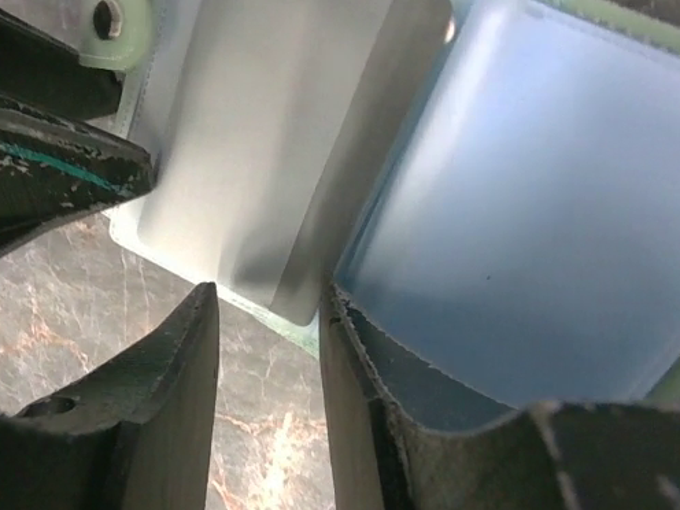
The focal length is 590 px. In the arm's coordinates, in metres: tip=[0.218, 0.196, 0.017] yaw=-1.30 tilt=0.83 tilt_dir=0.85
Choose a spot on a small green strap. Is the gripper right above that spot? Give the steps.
Small green strap: at (114, 47)
Where the gripper would land: (279, 287)
Offset right in the image ≈ -0.040 m
Offset up in the image ≈ 0.061 m
Image right, in the arm's axes = (cos(yaw), sin(yaw)) = (cos(-1.30), sin(-1.30)) = (0.267, -0.964)
Image up, in the arm's axes = (-sin(yaw), cos(yaw)) = (0.964, 0.267)
Move = offset right × image right + offset up × image up = -0.040 × (0.267, -0.964) + 0.061 × (0.964, 0.267) = (0.048, 0.055) m
Goal = tip + move = (0.218, 0.196) + (0.048, 0.055) = (0.266, 0.251) m
Length of the move = √(0.048² + 0.055²) = 0.073 m
Lined up (within 0.02 m)? 0.073 ≥ 0.02, so no
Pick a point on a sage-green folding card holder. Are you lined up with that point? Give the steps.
Sage-green folding card holder: at (562, 180)
Where the gripper would land: (279, 287)
Offset right in the image ≈ 0.063 m
Offset up in the image ≈ 0.033 m
Image right, in the arm's axes = (cos(yaw), sin(yaw)) = (cos(-1.30), sin(-1.30)) = (0.267, -0.964)
Image up, in the arm's axes = (-sin(yaw), cos(yaw)) = (0.964, 0.267)
Move = offset right × image right + offset up × image up = 0.063 × (0.267, -0.964) + 0.033 × (0.964, 0.267) = (0.049, -0.052) m
Goal = tip + move = (0.218, 0.196) + (0.049, -0.052) = (0.267, 0.144) m
Length of the move = √(0.049² + (-0.052)²) = 0.071 m
Lined up (within 0.02 m)? 0.071 ≥ 0.02, so no
